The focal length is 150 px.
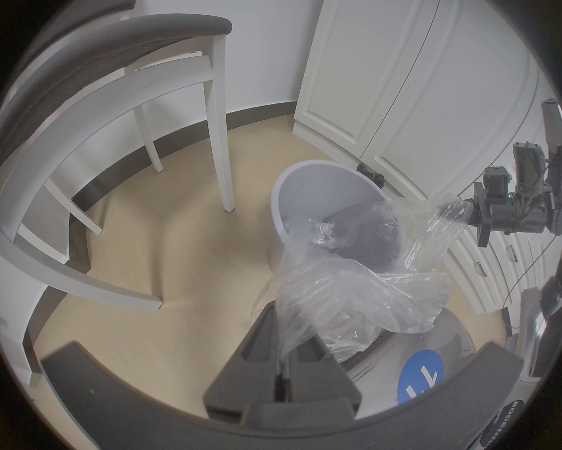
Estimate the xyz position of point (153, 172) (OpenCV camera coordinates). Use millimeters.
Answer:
(-515, -217, 483)

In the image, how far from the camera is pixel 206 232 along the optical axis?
0.41m

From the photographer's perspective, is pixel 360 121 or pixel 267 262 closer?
pixel 267 262

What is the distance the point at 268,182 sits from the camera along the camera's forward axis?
543 millimetres

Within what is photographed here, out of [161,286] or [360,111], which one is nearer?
[161,286]

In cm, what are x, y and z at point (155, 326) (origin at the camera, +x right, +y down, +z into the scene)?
(-30.1, 24.4, 25.8)

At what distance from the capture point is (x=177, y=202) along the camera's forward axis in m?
0.44

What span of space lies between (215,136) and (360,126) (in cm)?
56.3

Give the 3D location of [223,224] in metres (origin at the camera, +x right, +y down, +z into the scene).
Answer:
(-0.165, -0.003, 0.428)

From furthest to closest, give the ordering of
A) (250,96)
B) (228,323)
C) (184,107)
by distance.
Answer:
(250,96) > (184,107) > (228,323)

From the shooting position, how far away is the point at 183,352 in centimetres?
24.6

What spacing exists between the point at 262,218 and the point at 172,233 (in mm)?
273

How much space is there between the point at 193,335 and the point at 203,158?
61.5 centimetres

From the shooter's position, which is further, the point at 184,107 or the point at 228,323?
the point at 184,107

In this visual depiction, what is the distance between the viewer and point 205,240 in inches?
15.55

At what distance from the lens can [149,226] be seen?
379 millimetres

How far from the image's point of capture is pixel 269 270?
38.8 centimetres

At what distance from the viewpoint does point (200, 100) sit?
475mm

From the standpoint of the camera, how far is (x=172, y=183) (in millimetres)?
470

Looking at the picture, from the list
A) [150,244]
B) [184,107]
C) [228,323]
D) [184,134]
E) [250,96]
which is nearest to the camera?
[228,323]

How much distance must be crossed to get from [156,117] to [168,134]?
92mm

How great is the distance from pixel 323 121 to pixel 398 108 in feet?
1.09

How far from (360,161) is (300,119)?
0.36 m
